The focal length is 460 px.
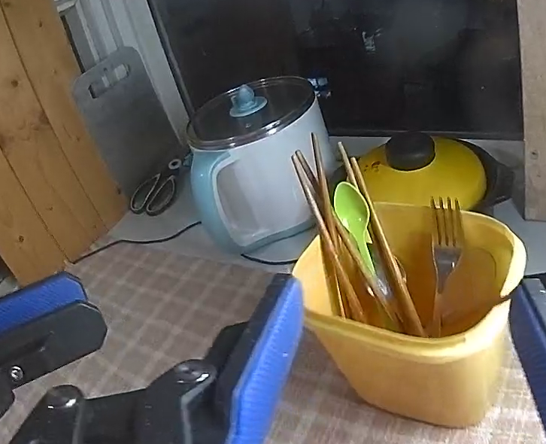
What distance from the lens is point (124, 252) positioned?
0.68 m

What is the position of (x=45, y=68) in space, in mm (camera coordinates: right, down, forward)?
(-361, -210, 619)

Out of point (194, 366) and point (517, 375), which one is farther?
point (517, 375)

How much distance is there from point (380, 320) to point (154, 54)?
2.032 feet

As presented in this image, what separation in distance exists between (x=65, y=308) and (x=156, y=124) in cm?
69.4

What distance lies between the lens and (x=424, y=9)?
0.49 m

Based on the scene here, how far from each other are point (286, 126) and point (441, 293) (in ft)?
0.85

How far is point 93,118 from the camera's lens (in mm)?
703

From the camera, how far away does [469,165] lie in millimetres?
426

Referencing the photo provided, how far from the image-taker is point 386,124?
2.080 feet

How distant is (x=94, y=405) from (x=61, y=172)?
25.96 inches

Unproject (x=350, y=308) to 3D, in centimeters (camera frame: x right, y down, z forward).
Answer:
(5.7, 6.6, 34.8)

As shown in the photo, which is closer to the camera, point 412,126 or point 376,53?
point 376,53

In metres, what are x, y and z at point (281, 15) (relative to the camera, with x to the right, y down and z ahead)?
(0.002, -0.285, 0.605)

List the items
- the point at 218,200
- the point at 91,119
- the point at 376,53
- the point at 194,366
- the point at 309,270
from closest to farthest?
1. the point at 194,366
2. the point at 309,270
3. the point at 218,200
4. the point at 376,53
5. the point at 91,119

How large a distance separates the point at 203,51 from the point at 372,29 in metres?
0.31

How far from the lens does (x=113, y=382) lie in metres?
0.48

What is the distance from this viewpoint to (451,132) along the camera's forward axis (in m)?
0.58

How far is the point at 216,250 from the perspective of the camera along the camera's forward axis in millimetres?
605

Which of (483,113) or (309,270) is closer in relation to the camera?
(309,270)

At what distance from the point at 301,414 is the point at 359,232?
0.565 ft

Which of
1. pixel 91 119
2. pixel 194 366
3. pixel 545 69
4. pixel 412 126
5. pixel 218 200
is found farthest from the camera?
pixel 91 119

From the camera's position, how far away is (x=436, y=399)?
0.29m
